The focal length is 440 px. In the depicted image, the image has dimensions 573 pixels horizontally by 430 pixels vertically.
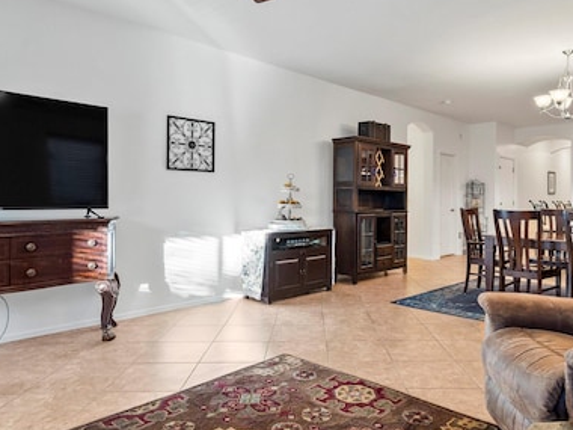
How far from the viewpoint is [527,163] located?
9.92m

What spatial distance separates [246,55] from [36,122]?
7.41 feet

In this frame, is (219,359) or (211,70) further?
(211,70)

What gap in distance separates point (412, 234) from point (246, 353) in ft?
18.0

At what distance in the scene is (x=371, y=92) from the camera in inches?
247

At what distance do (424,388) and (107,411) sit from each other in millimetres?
1692

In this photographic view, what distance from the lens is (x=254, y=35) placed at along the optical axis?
13.8 ft

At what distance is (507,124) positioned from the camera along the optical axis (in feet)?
27.5

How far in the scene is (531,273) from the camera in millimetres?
3996

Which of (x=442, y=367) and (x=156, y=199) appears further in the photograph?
(x=156, y=199)

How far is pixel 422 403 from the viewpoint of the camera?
225cm

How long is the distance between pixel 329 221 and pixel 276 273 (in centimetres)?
152

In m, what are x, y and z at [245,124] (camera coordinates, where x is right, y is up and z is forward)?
(-0.45, 1.02, 4.95)

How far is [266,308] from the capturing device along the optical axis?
4427mm

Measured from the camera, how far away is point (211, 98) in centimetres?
467

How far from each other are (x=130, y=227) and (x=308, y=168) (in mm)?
2344

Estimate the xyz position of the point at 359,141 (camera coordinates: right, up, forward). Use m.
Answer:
(0.96, 0.96, 5.57)

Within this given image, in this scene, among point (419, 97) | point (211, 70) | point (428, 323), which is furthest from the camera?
point (419, 97)

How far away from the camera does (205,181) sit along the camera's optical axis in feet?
15.3

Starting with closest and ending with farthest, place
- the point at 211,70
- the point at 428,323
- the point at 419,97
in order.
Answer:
the point at 428,323
the point at 211,70
the point at 419,97

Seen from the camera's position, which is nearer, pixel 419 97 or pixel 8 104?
pixel 8 104

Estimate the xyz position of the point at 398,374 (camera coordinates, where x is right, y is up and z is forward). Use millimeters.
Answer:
(699, -982, 2656)

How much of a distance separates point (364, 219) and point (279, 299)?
170 centimetres
